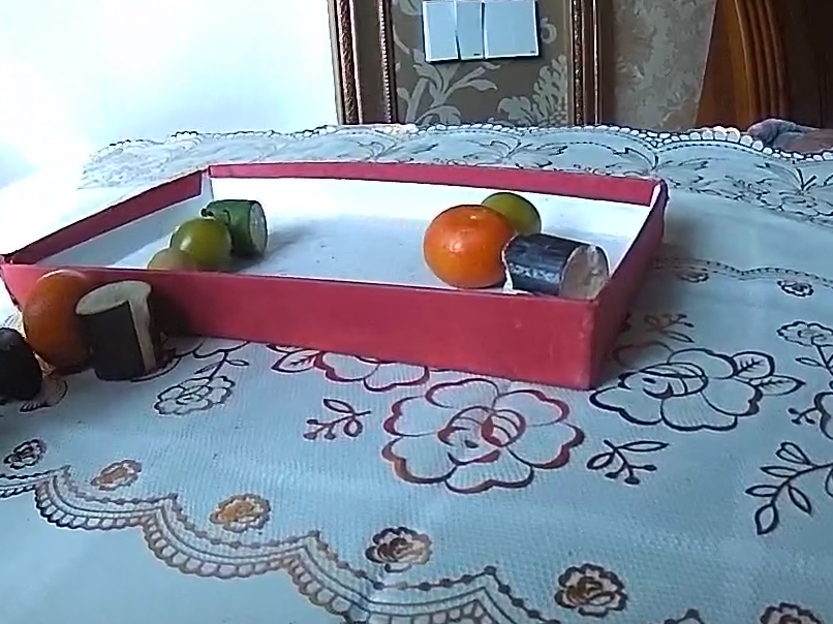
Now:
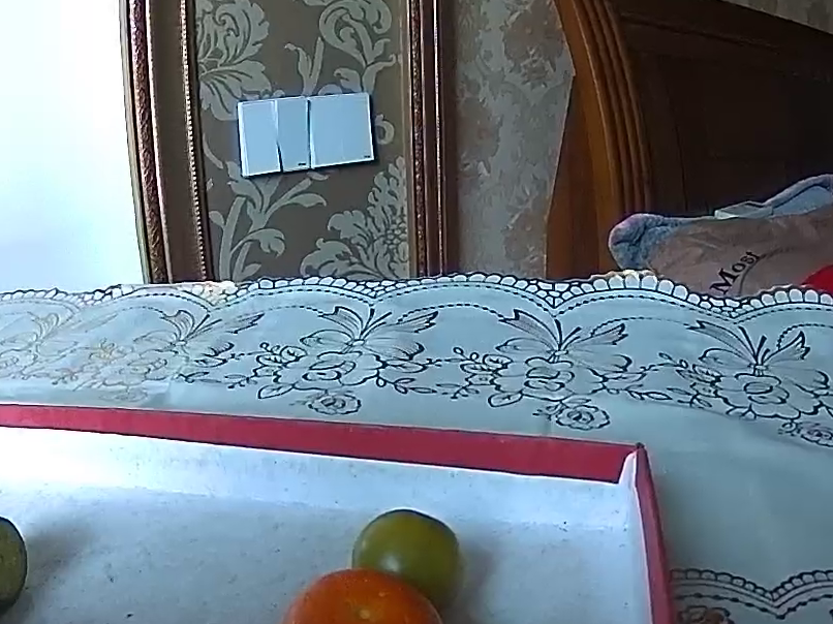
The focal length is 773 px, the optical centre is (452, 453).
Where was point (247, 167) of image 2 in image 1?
[430, 54]
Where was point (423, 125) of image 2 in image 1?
[582, 29]
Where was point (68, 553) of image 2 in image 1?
[294, 239]
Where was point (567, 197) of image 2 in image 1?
[712, 101]
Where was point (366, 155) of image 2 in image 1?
[532, 51]
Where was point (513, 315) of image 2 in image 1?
[623, 151]
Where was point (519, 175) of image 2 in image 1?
[670, 79]
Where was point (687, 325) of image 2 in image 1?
[756, 165]
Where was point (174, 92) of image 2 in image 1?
out of view
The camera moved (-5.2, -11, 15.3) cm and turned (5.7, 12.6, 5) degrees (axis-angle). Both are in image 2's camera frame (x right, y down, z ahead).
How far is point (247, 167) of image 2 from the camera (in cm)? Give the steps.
In image 1: (430, 54)
Lens distortion: too large to triangulate
Depth by eye ≈ 82.3 cm
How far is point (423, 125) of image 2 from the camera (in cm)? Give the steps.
In image 1: (582, 29)
Lens distortion: too large to triangulate
Depth by eye ≈ 94.2 cm
